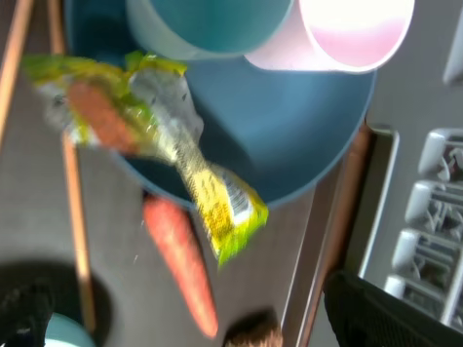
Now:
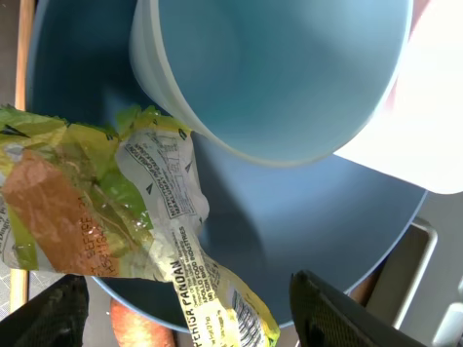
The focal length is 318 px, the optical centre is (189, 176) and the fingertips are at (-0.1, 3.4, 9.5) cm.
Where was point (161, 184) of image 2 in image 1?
[161, 99]
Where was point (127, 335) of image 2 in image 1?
[158, 227]
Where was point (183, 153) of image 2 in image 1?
[179, 86]
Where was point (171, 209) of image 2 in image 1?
[170, 113]
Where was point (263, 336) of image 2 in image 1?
[251, 206]
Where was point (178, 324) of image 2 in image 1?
[186, 198]
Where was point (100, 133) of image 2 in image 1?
[117, 68]
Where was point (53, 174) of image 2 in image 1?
[91, 91]
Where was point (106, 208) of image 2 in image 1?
[127, 114]
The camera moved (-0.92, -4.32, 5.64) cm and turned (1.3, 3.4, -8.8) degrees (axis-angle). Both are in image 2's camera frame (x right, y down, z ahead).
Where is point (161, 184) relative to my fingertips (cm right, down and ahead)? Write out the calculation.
In image 1: (161, 99)
Lens distortion: small
Without the rotation = (161, 99) rotated by (-1.3, -3.4, 8.8) degrees = (154, 101)
Shift in y = 101 - 184 = -83 px
Pixels from centre = 101 - 176 = -75 px
Depth = (focal length · move down - pixels from centre · move ahead) / shift = (318 · (-4.32) - (-75) · 5.64) / (-83) = (-1373.76 - (-423)) / (-83) = -950.76 / (-83) = 11.5 cm
Right of the camera = (x - centre x) · depth / focal length = (161 - 189) · 11.5 / 318 = -1.0 cm
Down from the camera = (y - centre y) · depth / focal length = (184 - 176) · 11.5 / 318 = 0.3 cm
From the fingertips = (right, down, depth) - fingertips = (-1.0, 0.3, 11.5) - (-0.1, 3.4, 9.5) = (-0.9, -3.1, 2.0) cm
Between the fingers? no
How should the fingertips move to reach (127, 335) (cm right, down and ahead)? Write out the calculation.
In image 1: (158, 227)
Lens distortion: small
Without the rotation = (158, 227) rotated by (-1.3, -3.4, 8.8) degrees = (131, 228)
Shift in y = 228 - 335 = -107 px
Pixels from centre = 228 - 176 = 52 px
Depth = (focal length · move down - pixels from centre · move ahead) / shift = (318 · (-4.32) - 52 · 5.64) / (-107) = (-1373.76 - 293.28) / (-107) = -1667.04 / (-107) = 15.6 cm
Right of the camera ≈ -3.1 cm
Down from the camera ≈ 8.0 cm
From the fingertips = (right, down, depth) - fingertips = (-3.1, 8.0, 15.6) - (-0.1, 3.4, 9.5) = (-3.0, 4.6, 6.1) cm
Between the fingers? no
